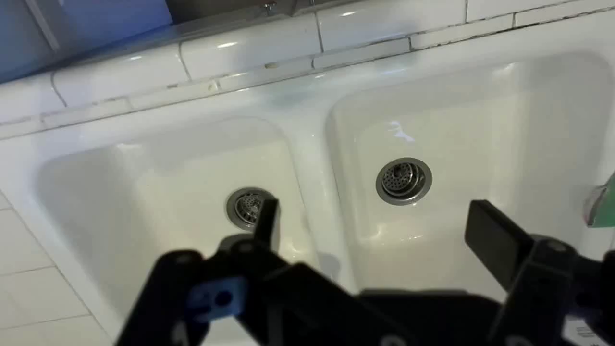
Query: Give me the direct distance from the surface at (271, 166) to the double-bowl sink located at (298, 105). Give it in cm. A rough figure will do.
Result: 27 cm
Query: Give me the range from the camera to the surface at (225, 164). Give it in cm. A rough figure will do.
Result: 69 cm
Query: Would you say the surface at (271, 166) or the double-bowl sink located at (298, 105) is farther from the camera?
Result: the surface at (271, 166)
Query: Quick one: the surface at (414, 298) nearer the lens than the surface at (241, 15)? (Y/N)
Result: Y
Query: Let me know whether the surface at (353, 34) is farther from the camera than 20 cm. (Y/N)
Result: Y
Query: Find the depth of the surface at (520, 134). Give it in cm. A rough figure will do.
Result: 64 cm
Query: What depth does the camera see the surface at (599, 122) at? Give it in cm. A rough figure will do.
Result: 46 cm
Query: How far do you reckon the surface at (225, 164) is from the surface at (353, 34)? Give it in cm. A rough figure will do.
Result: 39 cm
